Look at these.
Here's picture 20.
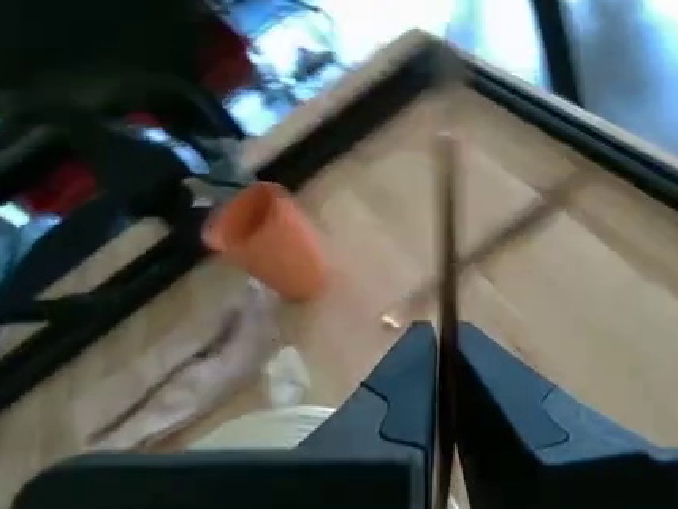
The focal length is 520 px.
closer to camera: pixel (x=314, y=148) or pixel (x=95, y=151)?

Pixel (x=95, y=151)

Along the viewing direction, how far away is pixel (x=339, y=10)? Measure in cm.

Around 315.0 centimetres

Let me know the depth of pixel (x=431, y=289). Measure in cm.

Around 44.6 centimetres

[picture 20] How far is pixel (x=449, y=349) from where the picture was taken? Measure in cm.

Around 9.0 centimetres

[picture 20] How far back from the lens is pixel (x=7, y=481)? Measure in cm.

Around 57.9 centimetres

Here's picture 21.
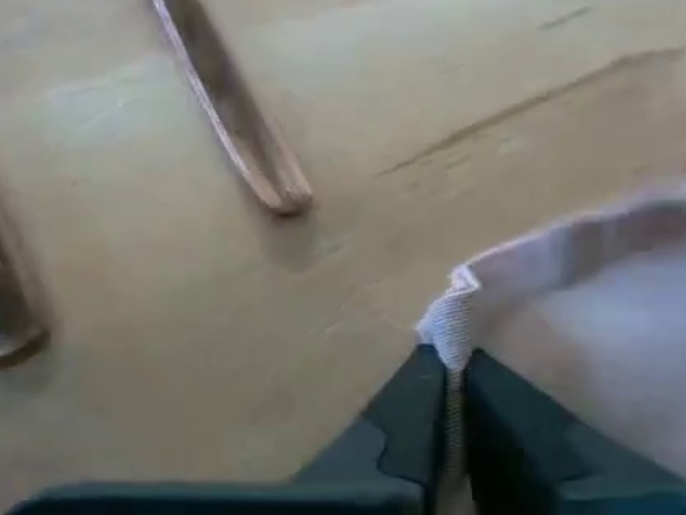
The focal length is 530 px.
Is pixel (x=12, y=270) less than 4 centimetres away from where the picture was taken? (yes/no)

No

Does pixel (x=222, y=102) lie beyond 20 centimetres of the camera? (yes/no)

No

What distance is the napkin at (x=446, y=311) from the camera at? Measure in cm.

Around 10.3 centimetres

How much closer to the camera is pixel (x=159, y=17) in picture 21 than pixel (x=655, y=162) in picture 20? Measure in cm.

27.5 centimetres

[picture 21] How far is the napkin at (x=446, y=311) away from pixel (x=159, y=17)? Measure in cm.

Around 8.4 centimetres

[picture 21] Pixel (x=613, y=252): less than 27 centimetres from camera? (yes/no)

Yes

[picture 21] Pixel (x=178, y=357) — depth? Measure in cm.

Around 9.7 centimetres

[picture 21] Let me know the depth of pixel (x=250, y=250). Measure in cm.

Around 10.4 centimetres

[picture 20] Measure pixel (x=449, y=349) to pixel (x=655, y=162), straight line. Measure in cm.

Around 39.0 centimetres

